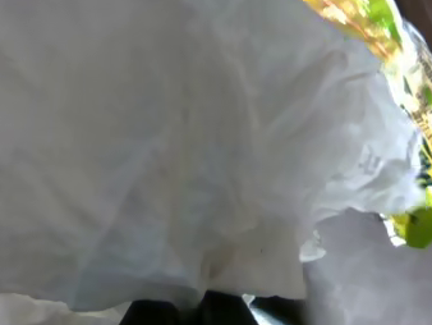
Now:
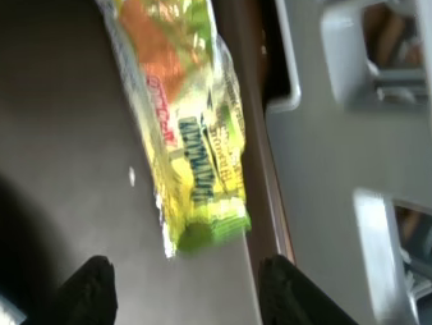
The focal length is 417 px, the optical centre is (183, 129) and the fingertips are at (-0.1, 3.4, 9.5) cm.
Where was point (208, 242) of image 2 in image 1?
out of view
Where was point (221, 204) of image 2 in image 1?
out of view
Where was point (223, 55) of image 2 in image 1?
[412, 37]
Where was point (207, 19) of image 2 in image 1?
[386, 6]
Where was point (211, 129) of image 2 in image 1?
[415, 116]
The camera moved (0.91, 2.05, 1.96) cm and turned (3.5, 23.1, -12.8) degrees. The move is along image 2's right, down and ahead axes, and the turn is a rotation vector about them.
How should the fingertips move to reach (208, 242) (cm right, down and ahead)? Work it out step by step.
In image 1: out of view, so can't triangulate
Depth ≈ 19.9 cm
Right of the camera = (x - centre x) * depth / focal length = (208 - 183) * 19.9 / 417 = 1.2 cm
Down from the camera = (y - centre y) * depth / focal length = (242 - 129) * 19.9 / 417 = 5.4 cm
Offset = (right, down, depth) - fingertips = (1.2, 5.4, 19.9) - (-0.1, 3.4, 9.5) = (1.3, 2.0, 10.4) cm
Is that point where the fingertips would close? no
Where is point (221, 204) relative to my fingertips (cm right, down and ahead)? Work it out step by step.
In image 1: out of view, so can't triangulate
Depth ≈ 20.0 cm
Right of the camera = (x - centre x) * depth / focal length = (221 - 183) * 20.0 / 417 = 1.8 cm
Down from the camera = (y - centre y) * depth / focal length = (204 - 129) * 20.0 / 417 = 3.6 cm
Offset = (right, down, depth) - fingertips = (1.8, 3.6, 20.0) - (-0.1, 3.4, 9.5) = (1.9, 0.2, 10.5) cm
Is that point where the fingertips would close? no
